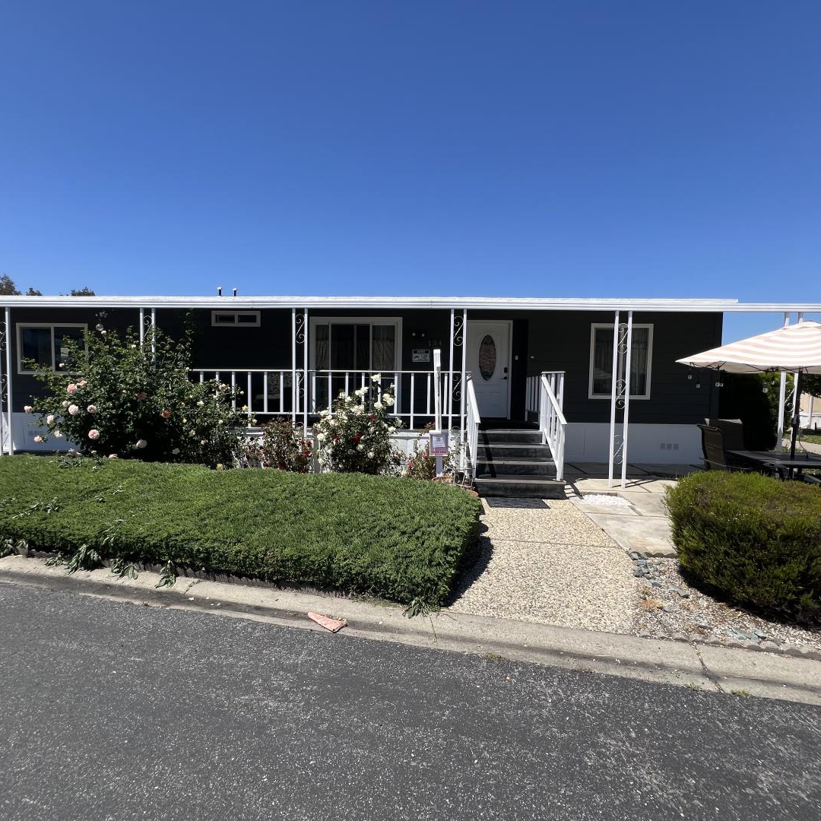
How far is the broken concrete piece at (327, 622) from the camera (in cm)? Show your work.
Endpoints: (306, 614), (347, 624)
Actual span ≈ 28.6 cm
Span in pixels = √((347 - 306)² + (624 - 614)²) = 42 px
Focal length ≈ 510 px
Distance from the camera = focal length · actual span / span in pixels = 510 · 28.6 / 42 = 347.3 cm
